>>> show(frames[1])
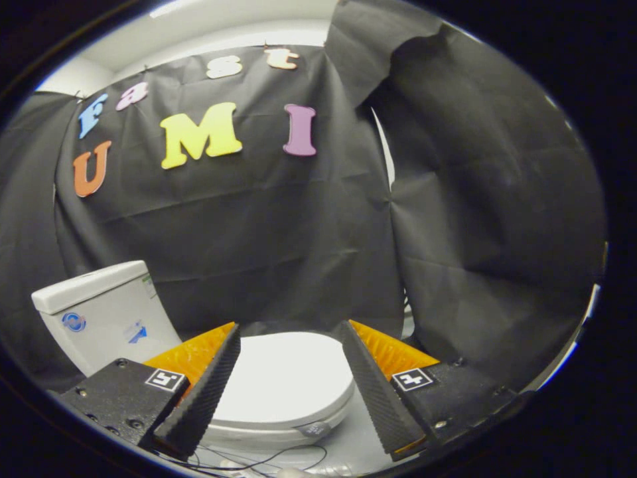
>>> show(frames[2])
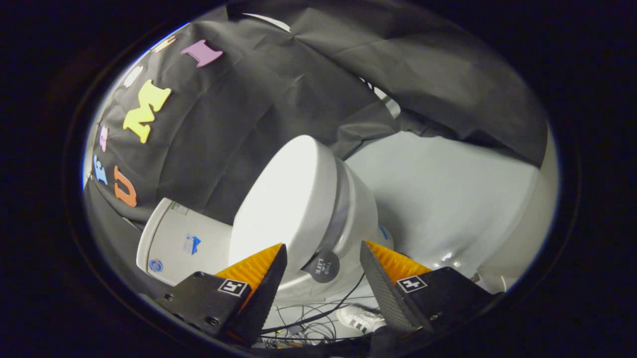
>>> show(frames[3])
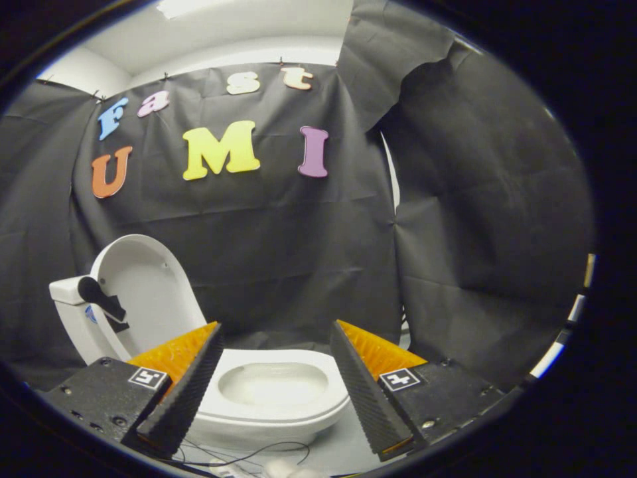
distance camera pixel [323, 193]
Roughly 89.0cm.
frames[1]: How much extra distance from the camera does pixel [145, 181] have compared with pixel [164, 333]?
Roughly 30.3cm.
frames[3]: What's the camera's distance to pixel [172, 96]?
Roughly 66.5cm.
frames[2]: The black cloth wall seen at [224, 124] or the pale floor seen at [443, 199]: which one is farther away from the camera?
The black cloth wall.
